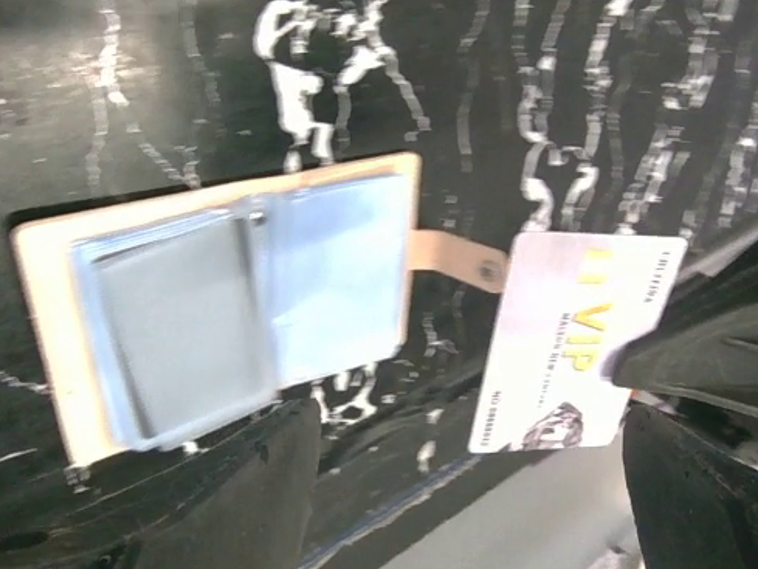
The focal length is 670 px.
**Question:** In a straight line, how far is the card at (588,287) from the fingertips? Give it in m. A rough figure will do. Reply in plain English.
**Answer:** Straight-line range from the fingertips to the card at (588,287): 0.07 m.

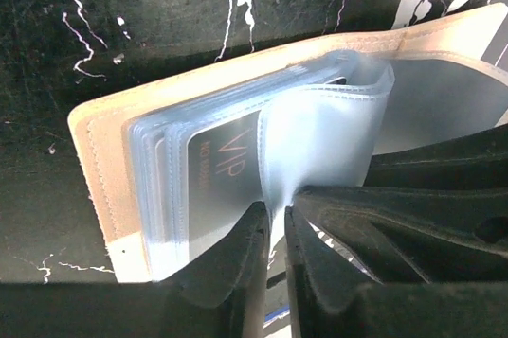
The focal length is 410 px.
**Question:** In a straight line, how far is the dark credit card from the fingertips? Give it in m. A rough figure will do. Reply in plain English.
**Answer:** Straight-line range from the fingertips to the dark credit card: 0.05 m.

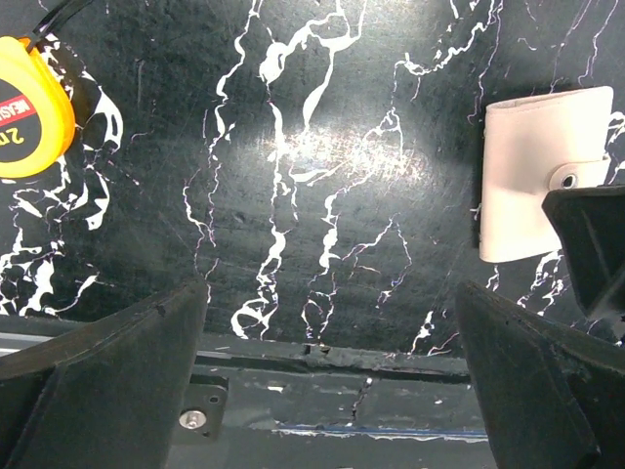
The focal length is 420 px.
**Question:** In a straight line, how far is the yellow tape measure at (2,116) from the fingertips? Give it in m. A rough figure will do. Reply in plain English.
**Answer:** Straight-line range from the fingertips to the yellow tape measure at (2,116): 0.17 m.

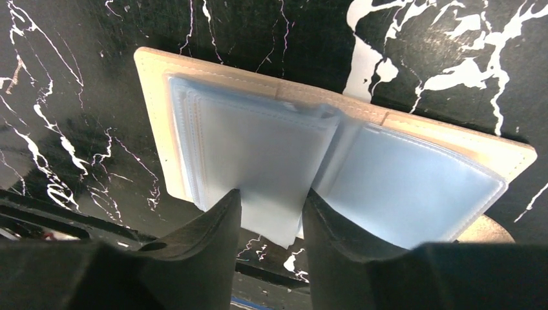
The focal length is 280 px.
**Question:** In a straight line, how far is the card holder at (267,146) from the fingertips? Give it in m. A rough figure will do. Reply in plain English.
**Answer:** Straight-line range from the fingertips to the card holder at (267,146): 0.04 m.

